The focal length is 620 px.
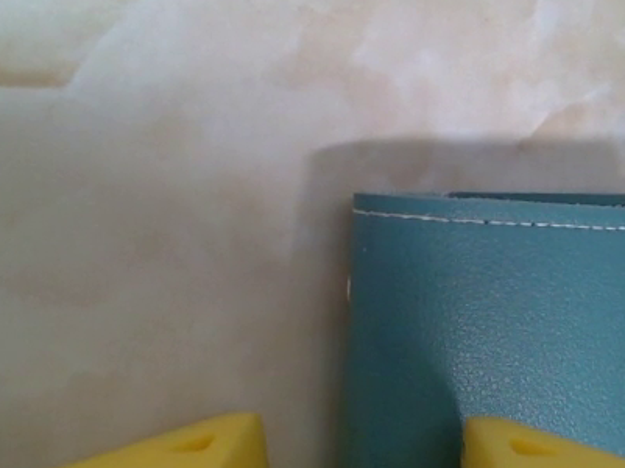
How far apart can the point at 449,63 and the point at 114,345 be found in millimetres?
72

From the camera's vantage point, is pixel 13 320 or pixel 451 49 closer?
pixel 13 320

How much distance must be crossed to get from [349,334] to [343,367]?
12 mm

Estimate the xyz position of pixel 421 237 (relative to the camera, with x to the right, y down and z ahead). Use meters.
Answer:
(0.016, 0.001, 0.090)

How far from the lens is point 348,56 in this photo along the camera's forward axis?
0.098m

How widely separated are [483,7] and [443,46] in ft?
0.041

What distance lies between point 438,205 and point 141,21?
4.9 centimetres

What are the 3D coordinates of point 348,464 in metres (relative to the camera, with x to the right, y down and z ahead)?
(0.006, 0.035, 0.094)

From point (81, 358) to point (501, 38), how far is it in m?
0.089

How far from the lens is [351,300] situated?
0.092 metres

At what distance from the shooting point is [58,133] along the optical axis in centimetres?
8.0

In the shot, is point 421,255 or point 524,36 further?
point 524,36

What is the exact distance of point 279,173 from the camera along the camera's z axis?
0.309ft

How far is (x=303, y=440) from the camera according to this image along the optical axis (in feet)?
0.328

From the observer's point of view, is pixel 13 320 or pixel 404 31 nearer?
pixel 13 320

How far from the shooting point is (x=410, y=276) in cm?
9.1

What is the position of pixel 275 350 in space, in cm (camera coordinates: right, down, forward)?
(-0.6, 1.8, 9.6)

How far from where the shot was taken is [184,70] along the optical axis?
8.6cm

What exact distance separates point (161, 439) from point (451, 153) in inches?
2.61

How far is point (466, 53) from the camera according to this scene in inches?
4.28

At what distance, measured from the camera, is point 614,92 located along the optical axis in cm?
12.8
